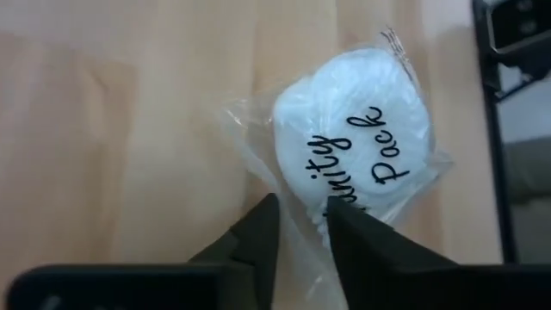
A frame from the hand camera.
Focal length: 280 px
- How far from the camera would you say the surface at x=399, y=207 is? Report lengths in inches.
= 5.3
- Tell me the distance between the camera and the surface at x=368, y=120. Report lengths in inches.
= 4.9
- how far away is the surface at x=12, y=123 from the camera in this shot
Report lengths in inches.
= 3.7
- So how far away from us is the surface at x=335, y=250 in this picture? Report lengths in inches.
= 3.7
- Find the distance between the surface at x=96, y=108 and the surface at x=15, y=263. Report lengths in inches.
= 2.2
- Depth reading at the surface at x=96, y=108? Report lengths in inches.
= 4.2
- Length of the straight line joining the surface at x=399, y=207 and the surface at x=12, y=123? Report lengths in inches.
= 6.2
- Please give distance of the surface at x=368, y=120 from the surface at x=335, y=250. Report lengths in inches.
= 2.4
